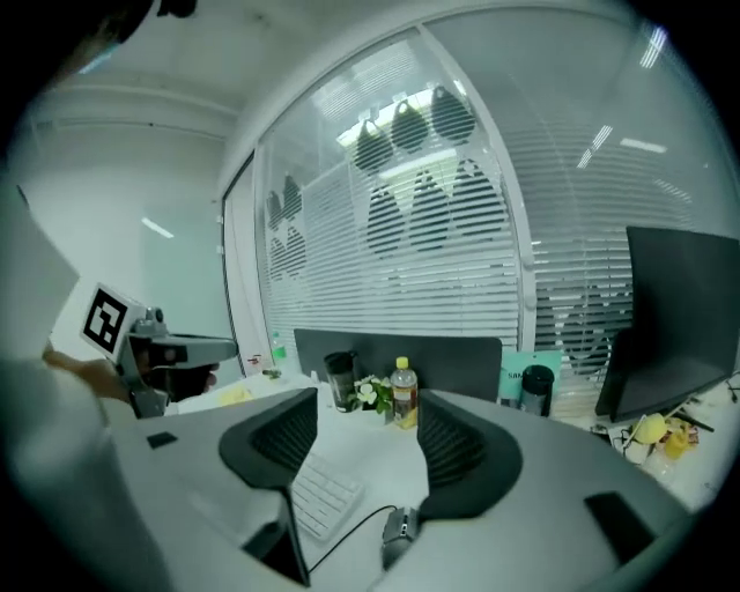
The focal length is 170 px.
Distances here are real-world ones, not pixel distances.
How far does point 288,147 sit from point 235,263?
48.29 inches

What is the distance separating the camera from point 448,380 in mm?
420

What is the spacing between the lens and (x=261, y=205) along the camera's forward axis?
93.3 cm

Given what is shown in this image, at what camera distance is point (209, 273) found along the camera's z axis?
1.304 m

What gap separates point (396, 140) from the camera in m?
0.479

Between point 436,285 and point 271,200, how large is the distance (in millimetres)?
1056

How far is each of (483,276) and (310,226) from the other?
71.9cm

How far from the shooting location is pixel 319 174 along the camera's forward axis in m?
0.672

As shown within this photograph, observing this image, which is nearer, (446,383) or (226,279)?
(446,383)

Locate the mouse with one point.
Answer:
(399, 526)

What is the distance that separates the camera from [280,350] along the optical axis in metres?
0.747

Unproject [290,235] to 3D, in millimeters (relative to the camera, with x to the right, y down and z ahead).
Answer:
(-414, -331, 830)

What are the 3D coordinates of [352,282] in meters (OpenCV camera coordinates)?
(-0.069, -0.061, 0.646)

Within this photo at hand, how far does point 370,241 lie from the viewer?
0.589 metres

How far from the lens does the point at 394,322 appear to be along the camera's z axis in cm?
56.1

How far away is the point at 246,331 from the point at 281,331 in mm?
939

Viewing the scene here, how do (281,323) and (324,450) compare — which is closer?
(324,450)
